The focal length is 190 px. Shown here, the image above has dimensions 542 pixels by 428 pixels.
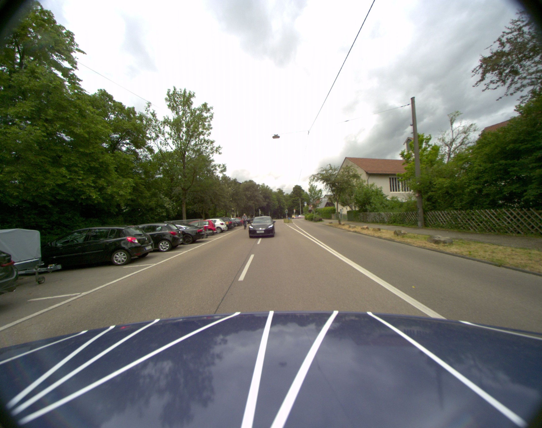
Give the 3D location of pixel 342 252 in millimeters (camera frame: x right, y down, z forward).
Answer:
(3034, 1548, 8192)

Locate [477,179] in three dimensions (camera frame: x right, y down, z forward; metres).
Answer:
(10.18, -1.83, 9.42)

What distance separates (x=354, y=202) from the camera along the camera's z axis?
2386cm

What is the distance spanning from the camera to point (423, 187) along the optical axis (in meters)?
12.5

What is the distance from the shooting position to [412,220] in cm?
1430

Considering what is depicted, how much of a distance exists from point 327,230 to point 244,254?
1196 cm

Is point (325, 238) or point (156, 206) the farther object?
point (156, 206)

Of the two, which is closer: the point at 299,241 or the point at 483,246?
the point at 483,246

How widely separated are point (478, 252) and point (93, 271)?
1348 centimetres

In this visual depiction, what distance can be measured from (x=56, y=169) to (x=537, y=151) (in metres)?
25.2

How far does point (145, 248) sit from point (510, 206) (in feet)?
55.3

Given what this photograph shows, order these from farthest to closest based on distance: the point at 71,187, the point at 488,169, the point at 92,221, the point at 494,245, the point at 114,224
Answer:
the point at 114,224 → the point at 92,221 → the point at 71,187 → the point at 488,169 → the point at 494,245

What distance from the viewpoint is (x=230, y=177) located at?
39.8 metres

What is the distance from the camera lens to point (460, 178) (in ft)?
35.5

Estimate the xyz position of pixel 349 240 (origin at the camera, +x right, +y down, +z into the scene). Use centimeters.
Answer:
(466, 146, 1151)

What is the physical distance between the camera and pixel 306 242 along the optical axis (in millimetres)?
11092

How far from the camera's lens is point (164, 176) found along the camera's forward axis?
29598 mm

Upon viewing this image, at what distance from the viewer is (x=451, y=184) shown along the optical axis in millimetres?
10420

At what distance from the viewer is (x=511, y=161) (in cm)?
796

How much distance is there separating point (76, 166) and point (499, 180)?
79.3 feet

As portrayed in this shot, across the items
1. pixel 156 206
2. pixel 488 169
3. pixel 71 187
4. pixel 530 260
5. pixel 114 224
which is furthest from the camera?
pixel 156 206

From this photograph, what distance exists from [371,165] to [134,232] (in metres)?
48.4
